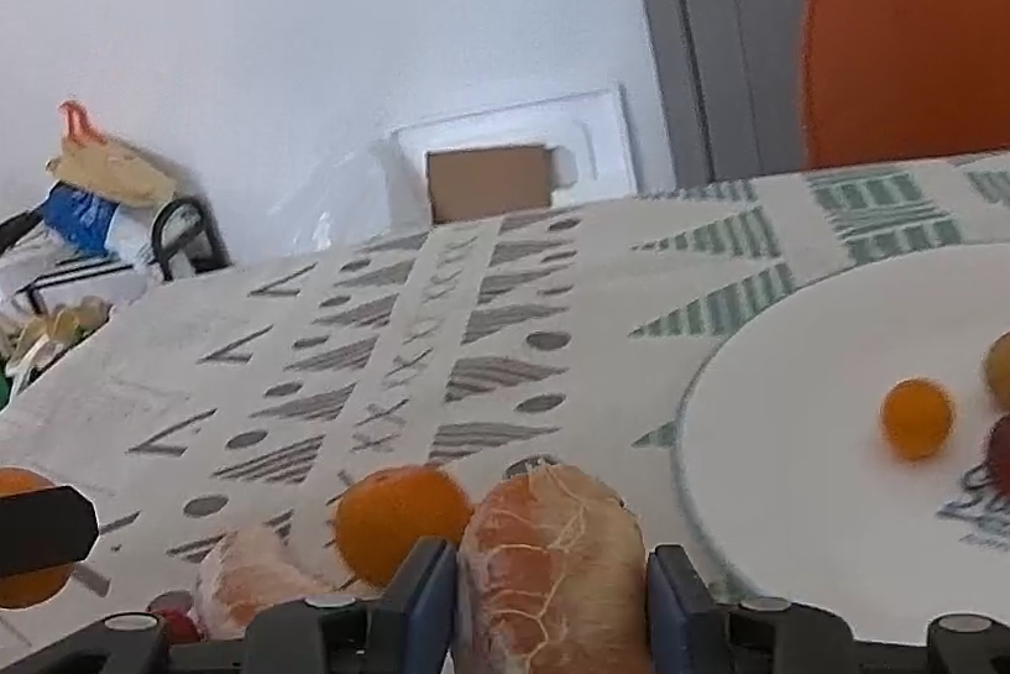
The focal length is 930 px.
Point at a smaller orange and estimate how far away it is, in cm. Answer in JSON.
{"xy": [396, 508], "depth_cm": 25.9}
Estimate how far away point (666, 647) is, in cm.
10.5
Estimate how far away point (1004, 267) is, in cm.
29.5
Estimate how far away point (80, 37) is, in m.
1.727
